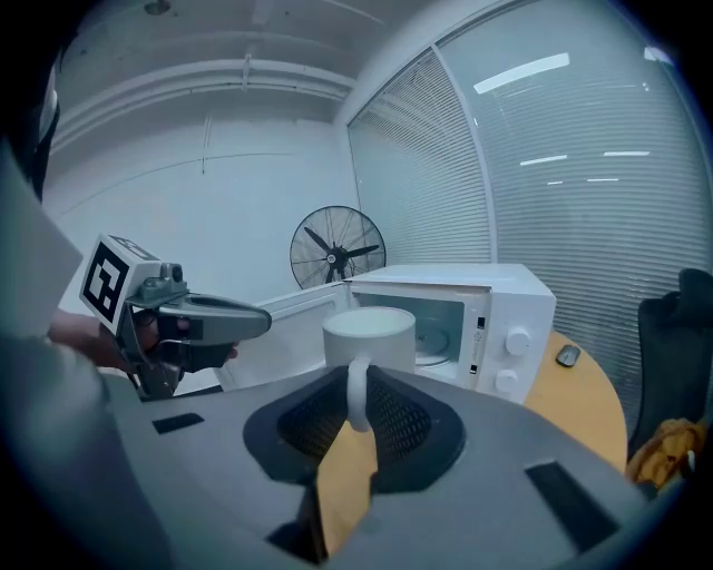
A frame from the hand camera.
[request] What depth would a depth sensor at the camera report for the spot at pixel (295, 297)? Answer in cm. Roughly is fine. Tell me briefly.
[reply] The camera is 36 centimetres from the spot at pixel (295, 297).
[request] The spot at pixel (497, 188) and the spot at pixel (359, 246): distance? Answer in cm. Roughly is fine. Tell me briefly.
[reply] Somewhere around 93 centimetres.
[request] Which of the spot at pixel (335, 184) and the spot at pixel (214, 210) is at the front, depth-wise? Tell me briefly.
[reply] Closer: the spot at pixel (214, 210)
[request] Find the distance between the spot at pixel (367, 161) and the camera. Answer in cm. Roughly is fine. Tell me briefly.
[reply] Around 123 centimetres.
